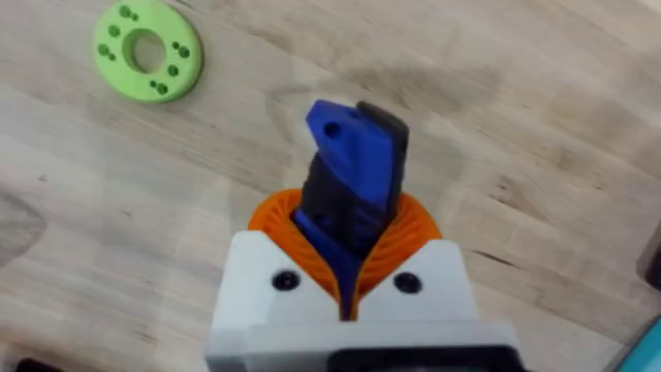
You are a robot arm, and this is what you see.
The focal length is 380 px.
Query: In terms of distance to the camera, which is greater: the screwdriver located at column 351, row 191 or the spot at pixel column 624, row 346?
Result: The spot at pixel column 624, row 346.
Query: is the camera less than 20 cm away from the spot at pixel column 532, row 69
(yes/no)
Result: No.
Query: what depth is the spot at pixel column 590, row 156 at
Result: Roughly 38.9 cm.
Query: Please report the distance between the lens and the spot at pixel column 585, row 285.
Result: Roughly 42.1 cm.
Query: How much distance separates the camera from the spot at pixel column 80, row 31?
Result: Roughly 34.0 cm.
